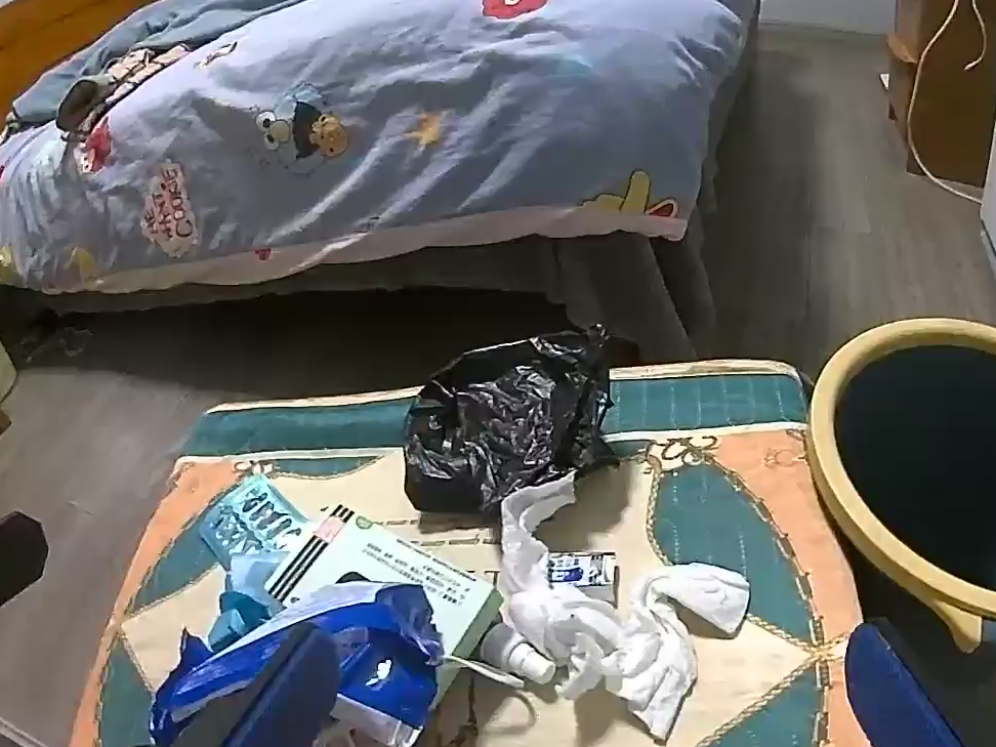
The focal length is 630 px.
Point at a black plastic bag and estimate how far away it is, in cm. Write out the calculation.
Pixel: (510, 418)
Opposite edges: (404, 448), (610, 402)
Apparent size = √((610 − 404)² + (448 − 402)²) = 211 px
Real size ≈ 13.5 cm
Distance = focal length × real size / apparent size = 630 × 13.5 / 211 = 40.3 cm
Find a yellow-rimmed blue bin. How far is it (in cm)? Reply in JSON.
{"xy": [971, 464], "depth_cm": 47.6}
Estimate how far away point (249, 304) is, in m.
1.087
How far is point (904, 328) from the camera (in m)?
0.423
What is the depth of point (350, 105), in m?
0.583
